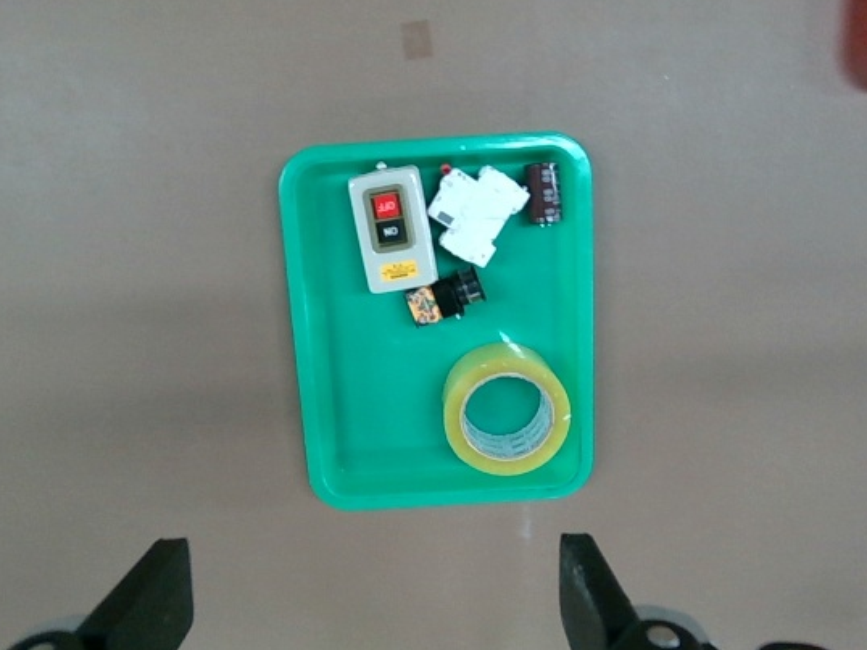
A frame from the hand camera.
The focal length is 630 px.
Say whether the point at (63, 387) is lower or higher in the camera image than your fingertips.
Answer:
higher
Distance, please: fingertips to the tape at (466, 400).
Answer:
385 mm
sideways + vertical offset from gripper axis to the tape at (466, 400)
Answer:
right by 52 mm; down by 48 mm
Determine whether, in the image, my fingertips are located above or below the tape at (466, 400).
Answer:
below
